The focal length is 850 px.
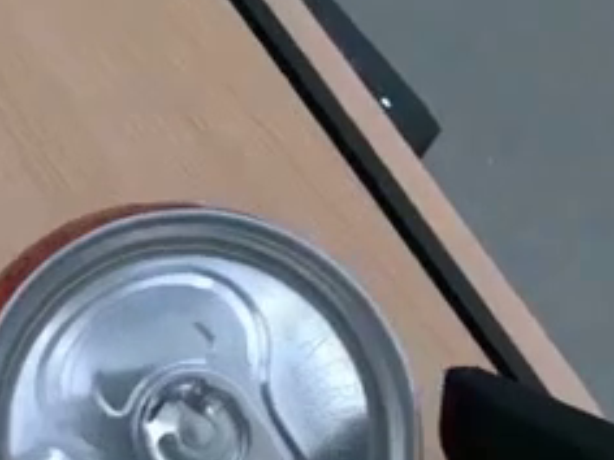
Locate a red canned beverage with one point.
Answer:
[188,435]

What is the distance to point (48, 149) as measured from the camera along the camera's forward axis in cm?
22.6

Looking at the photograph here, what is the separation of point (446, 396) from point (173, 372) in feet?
0.117

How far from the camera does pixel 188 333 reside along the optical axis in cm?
10.3

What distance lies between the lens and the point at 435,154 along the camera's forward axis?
1258 millimetres

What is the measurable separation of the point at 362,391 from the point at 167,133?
14.5 cm

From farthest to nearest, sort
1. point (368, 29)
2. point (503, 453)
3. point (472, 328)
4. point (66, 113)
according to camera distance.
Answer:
point (368, 29)
point (472, 328)
point (66, 113)
point (503, 453)

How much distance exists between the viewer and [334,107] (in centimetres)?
28.1

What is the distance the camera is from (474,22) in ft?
4.386

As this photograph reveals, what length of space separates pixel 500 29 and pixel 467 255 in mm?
1122

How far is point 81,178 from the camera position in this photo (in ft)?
0.744

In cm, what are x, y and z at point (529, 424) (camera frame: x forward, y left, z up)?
(9.4, -2.2, -2.0)

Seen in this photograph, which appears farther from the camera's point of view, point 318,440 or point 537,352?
point 537,352

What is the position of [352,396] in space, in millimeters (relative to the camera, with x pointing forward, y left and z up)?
(108, -5, -21)

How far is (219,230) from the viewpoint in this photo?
10.7 centimetres

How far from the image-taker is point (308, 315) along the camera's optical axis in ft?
0.355

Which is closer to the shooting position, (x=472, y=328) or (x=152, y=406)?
(x=152, y=406)
